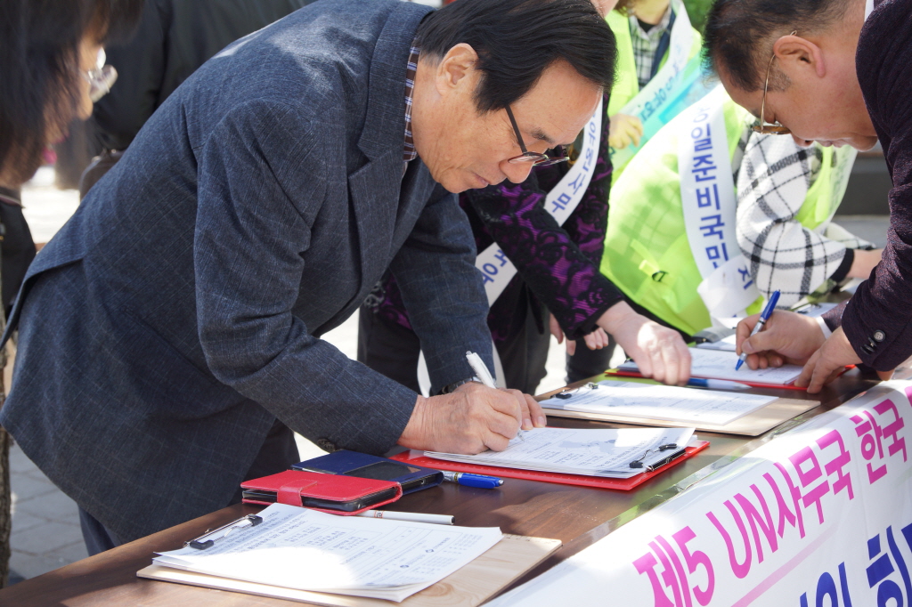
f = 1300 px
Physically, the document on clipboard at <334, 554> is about 0.264m in length.
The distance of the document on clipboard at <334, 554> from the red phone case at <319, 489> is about 0.119m.
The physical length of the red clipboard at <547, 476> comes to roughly 0.294m.
